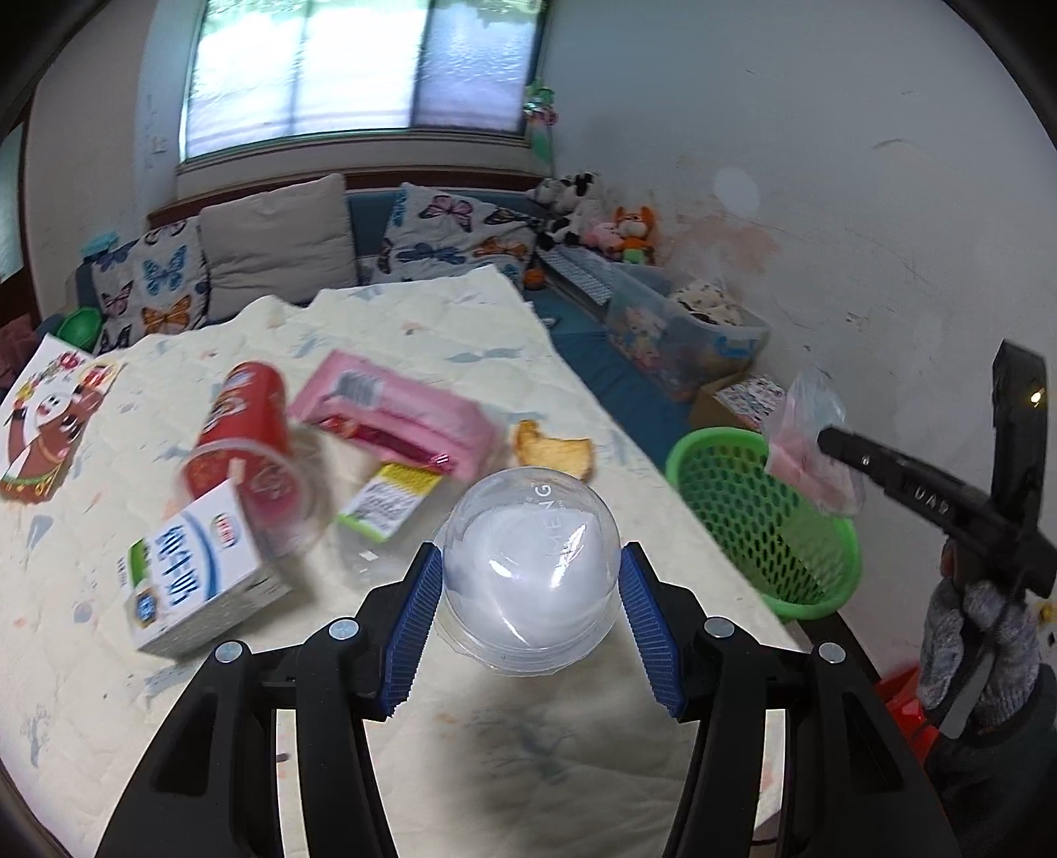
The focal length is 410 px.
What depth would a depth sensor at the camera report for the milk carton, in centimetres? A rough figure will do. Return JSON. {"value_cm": 15}
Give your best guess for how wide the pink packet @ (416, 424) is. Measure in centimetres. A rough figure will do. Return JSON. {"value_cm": 5}
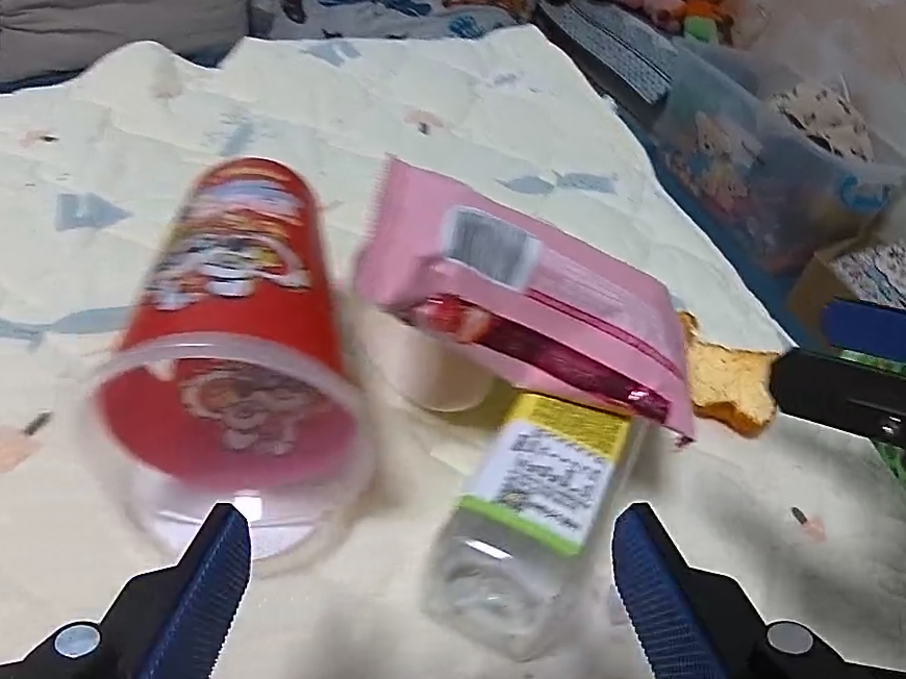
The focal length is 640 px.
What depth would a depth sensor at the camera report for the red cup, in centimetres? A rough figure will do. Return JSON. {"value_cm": 15}
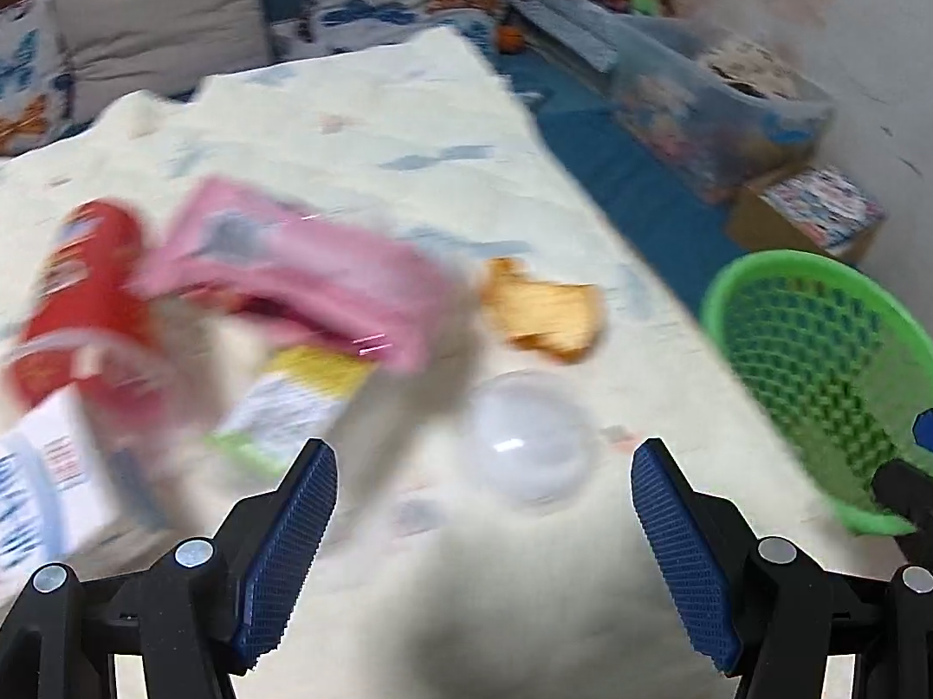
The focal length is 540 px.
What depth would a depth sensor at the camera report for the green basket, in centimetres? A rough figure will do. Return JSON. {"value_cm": 46}
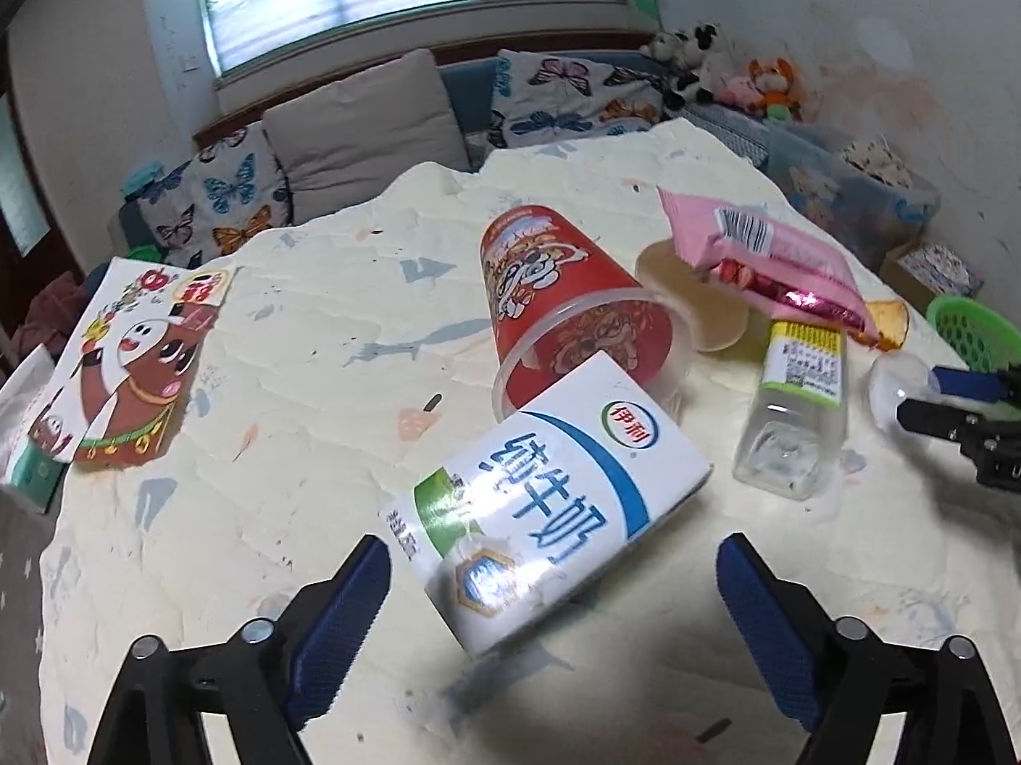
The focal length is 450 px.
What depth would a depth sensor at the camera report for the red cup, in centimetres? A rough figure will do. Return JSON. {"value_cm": 16}
